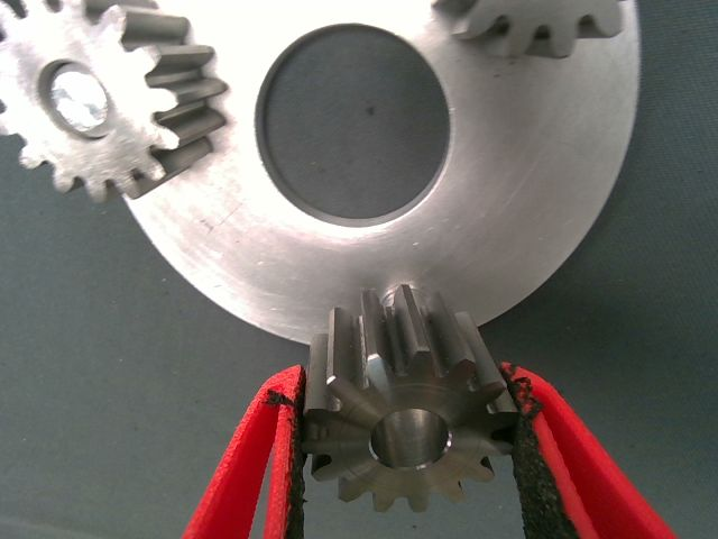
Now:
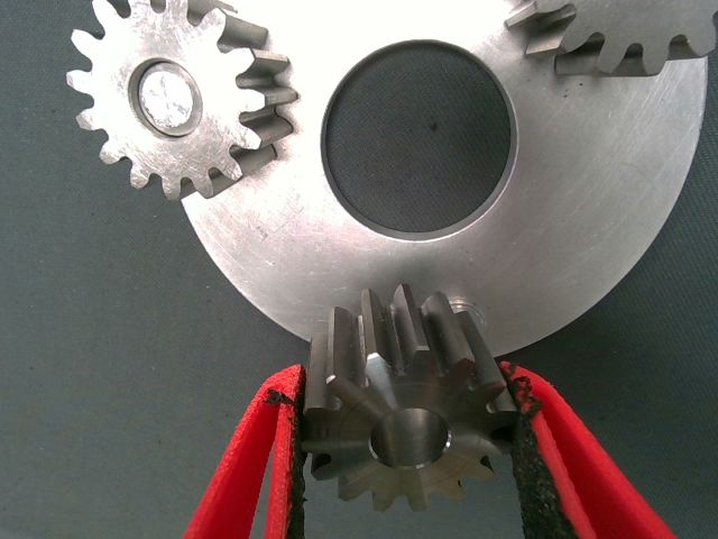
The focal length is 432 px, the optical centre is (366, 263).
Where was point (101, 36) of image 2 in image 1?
[3, 39]
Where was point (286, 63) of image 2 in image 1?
[209, 54]
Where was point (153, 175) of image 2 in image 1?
[77, 178]
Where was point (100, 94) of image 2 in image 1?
[10, 99]
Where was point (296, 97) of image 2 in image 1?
[225, 88]
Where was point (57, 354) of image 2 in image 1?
[26, 350]
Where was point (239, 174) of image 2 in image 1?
[161, 174]
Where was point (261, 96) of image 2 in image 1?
[172, 94]
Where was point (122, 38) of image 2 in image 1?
[24, 40]
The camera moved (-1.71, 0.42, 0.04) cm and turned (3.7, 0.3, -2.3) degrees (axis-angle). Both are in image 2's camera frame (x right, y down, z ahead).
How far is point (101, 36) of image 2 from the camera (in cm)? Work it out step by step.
In image 1: (3, 39)
Lens distortion: small
Without the rotation = (3, 39) rotated by (-3.7, -0.3, 2.3) degrees = (19, 59)
Shift in x = 19 - 101 = -82 px
Pixels from centre = 19 - 366 = -347 px
Depth = (focal length × move right - pixels from centre × move ahead) / shift = (432 × (-1.71) - (-347) × 0.04) / (-82) = (-738.72 - (-13.88)) / (-82) = -724.84 / (-82) = 8.8 cm
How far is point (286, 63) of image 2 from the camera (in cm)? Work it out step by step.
In image 1: (209, 54)
Lens distortion: small
Without the rotation = (209, 54) rotated by (-3.7, -0.3, 2.3) degrees = (219, 81)
Shift in x = 219 - 286 = -67 px
Pixels from centre = 219 - 366 = -147 px
Depth = (focal length × move right - pixels from centre × move ahead) / shift = (432 × (-1.71) - (-147) × 0.04) / (-67) = (-738.72 - (-5.88)) / (-67) = -732.84 / (-67) = 10.9 cm
